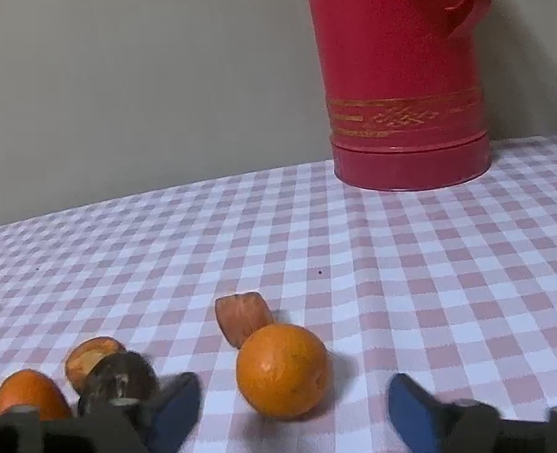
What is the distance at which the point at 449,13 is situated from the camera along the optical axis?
30.5 centimetres

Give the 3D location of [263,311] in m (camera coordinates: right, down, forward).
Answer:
(-0.007, 0.040, 0.215)

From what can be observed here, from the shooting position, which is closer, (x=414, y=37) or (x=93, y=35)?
(x=414, y=37)

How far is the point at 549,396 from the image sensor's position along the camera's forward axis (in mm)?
149

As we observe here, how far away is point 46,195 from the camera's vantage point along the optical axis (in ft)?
1.830

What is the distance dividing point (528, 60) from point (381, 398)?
1.417 feet

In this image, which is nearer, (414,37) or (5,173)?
(414,37)

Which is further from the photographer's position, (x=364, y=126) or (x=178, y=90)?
(x=178, y=90)

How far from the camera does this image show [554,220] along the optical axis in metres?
0.273

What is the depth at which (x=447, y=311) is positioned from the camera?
214mm

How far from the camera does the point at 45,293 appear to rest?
1.069 feet

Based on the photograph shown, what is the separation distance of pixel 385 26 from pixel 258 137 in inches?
8.58

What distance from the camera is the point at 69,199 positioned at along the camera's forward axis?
0.556 metres

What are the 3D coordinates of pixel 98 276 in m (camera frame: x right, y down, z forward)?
(-0.139, 0.036, 0.333)

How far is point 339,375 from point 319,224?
0.161m

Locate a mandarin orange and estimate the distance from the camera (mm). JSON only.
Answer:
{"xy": [281, 369], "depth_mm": 159}

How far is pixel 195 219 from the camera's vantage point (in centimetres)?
39.4

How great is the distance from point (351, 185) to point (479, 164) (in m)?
0.113
